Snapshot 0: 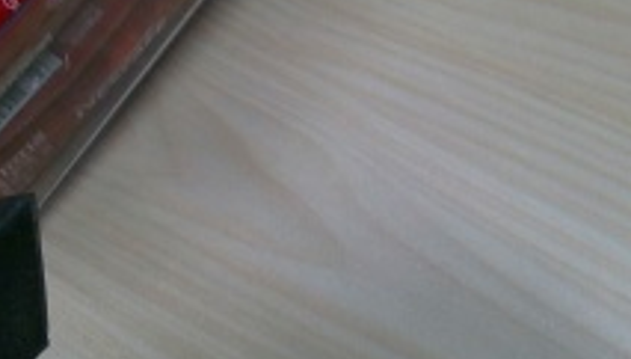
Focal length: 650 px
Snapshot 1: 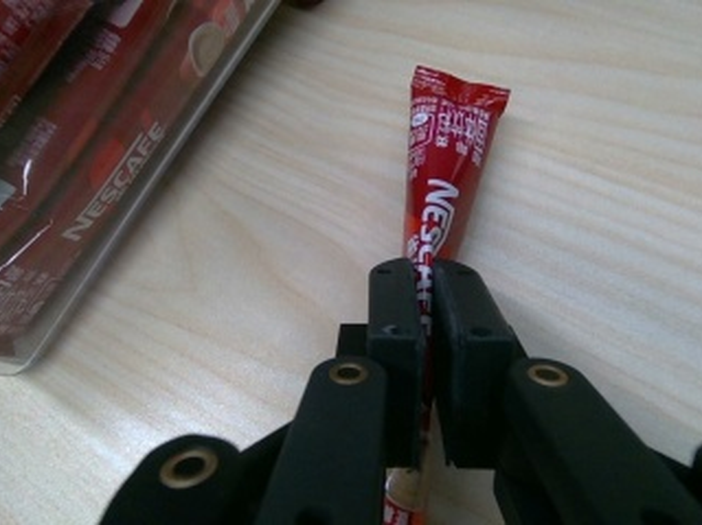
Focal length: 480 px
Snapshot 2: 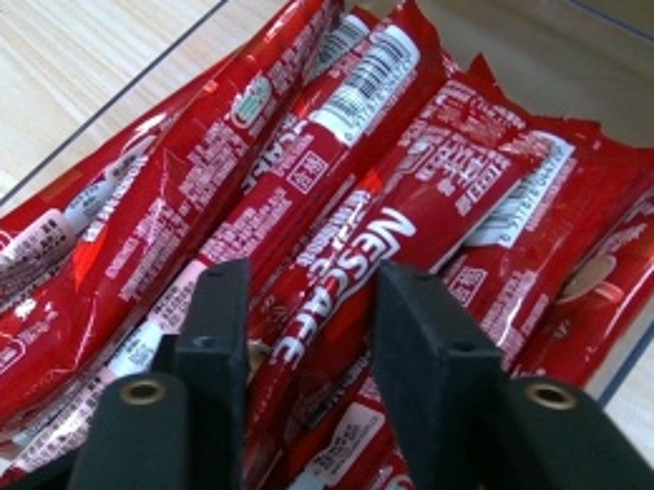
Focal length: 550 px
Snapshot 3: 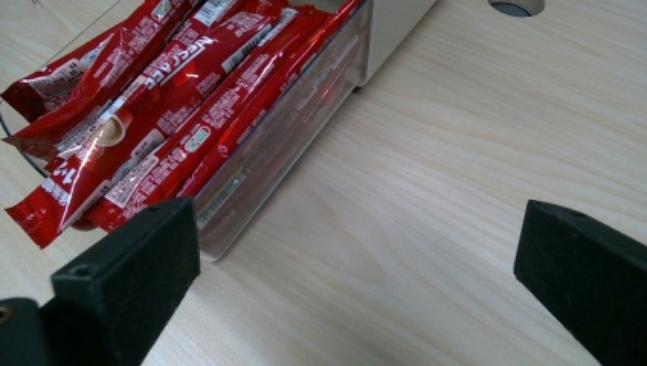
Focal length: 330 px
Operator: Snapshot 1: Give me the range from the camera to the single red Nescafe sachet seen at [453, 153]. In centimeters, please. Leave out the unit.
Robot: 10.5
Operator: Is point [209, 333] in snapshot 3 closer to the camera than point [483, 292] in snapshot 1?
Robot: No.
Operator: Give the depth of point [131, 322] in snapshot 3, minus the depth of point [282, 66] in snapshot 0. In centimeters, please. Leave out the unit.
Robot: -14.9
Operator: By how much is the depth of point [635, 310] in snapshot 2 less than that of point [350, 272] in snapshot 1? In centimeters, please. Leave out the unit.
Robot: 2.4
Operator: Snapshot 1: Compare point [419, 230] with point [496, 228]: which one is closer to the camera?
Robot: point [419, 230]
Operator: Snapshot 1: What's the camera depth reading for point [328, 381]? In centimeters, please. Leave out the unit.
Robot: 6.7
